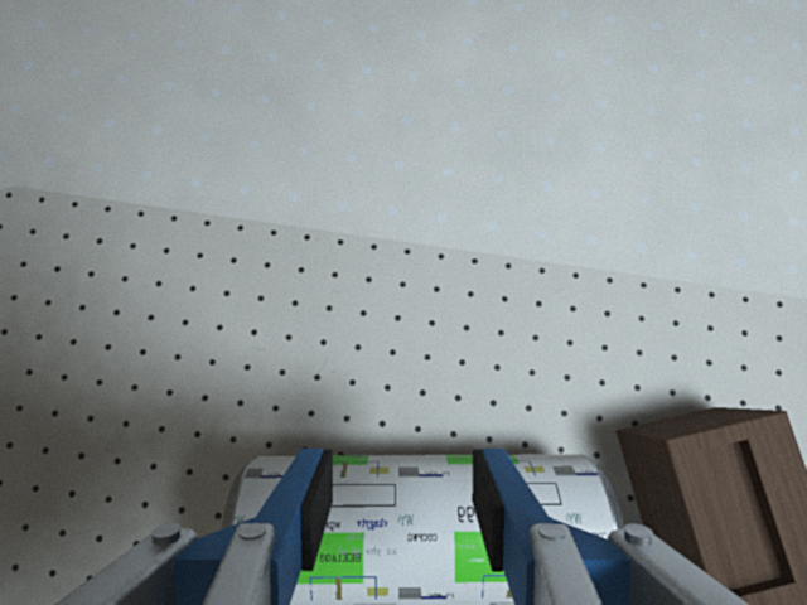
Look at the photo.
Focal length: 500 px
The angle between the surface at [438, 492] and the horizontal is 40 deg.
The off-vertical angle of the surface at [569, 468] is 27 deg.
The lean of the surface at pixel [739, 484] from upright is 90 deg.
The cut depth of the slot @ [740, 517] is 0.6 cm.
